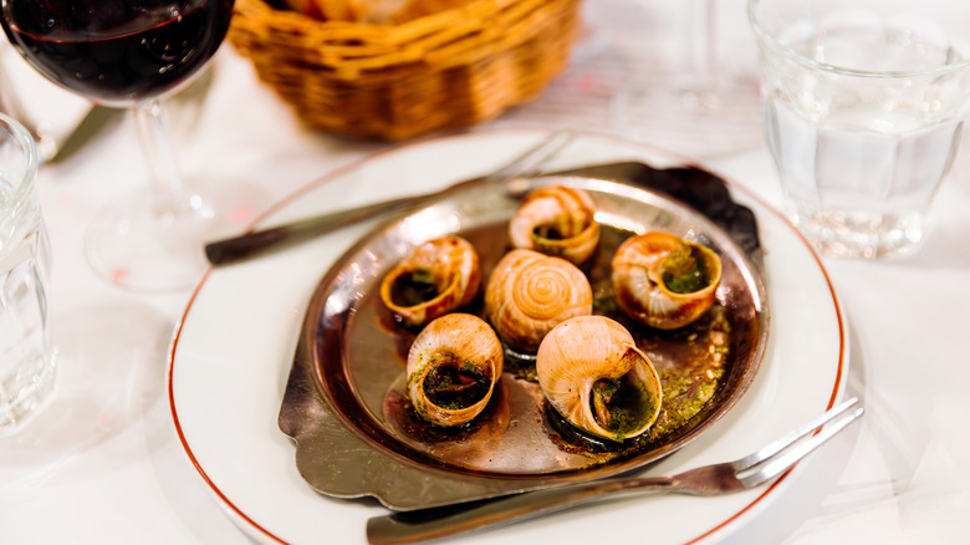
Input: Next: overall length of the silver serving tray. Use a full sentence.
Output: The overall length of the silver serving tray works out to 16.5cm.
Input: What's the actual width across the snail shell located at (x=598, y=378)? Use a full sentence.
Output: The true width of the snail shell located at (x=598, y=378) is 4.4cm.
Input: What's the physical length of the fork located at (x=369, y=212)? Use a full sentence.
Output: The longest side of the fork located at (x=369, y=212) is approximately 14.8cm.
